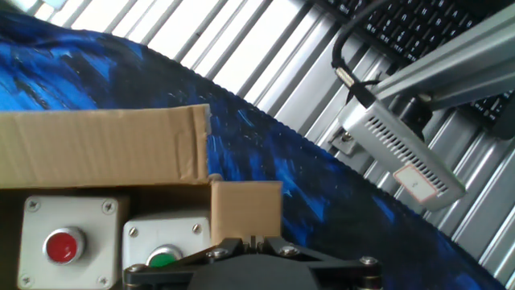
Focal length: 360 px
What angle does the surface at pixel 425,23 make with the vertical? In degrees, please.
90
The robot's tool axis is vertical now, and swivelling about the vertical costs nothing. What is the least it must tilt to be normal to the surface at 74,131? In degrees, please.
30
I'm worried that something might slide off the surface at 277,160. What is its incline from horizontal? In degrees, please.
1
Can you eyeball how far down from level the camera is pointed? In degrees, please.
85
